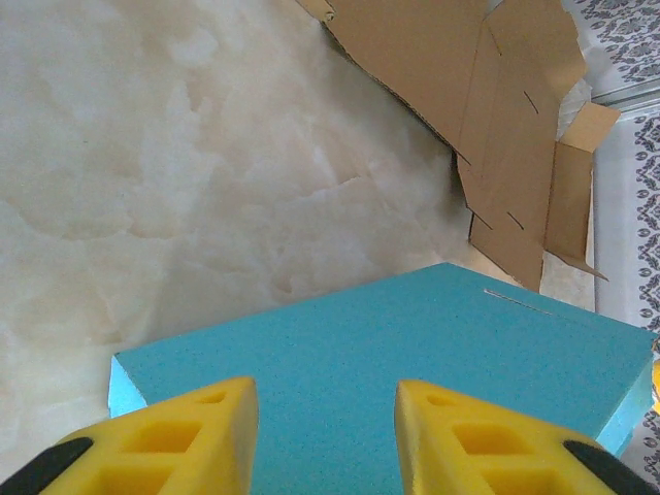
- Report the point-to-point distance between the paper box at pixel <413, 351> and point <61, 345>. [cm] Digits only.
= 13.6
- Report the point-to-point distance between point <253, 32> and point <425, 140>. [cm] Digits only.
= 15.4
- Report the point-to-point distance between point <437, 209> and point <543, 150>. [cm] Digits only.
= 23.4
